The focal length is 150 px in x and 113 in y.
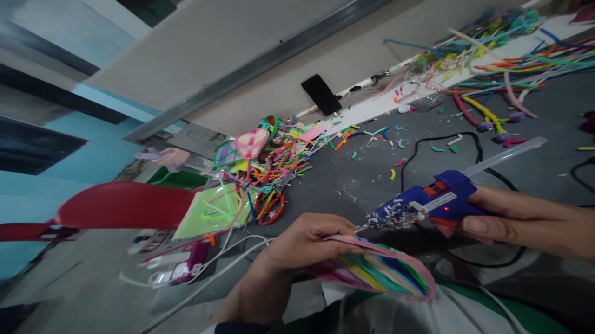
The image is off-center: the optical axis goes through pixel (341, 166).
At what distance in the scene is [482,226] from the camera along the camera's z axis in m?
0.114

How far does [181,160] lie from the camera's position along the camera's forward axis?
0.504 metres

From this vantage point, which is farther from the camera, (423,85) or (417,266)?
(423,85)

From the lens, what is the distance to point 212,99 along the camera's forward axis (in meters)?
0.444

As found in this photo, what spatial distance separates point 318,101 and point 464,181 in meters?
0.563

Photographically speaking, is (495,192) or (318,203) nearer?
(495,192)

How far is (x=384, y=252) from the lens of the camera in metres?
0.159

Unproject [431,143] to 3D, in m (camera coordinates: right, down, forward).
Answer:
(0.211, -0.071, 0.346)

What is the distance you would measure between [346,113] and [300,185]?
1.242 feet

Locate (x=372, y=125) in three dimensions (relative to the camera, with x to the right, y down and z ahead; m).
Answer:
(0.096, -0.168, 0.458)

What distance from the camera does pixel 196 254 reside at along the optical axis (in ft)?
1.259

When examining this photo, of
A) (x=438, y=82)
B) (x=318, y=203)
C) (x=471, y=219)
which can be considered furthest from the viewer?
(x=438, y=82)

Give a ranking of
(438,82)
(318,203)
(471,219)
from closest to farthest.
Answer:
1. (471,219)
2. (318,203)
3. (438,82)

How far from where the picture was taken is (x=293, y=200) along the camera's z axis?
1.311 ft

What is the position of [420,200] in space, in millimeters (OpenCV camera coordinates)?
(68, 39, 127)

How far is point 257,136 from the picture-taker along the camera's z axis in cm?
54.7

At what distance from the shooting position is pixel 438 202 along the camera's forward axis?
12.7 cm

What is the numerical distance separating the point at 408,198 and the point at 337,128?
1.443 feet

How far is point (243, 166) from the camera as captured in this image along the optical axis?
0.555 meters

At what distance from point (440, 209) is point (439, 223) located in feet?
0.093

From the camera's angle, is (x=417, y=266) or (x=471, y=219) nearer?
(x=471, y=219)

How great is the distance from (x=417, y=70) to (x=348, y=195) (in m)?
0.610

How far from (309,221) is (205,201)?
60.6 cm
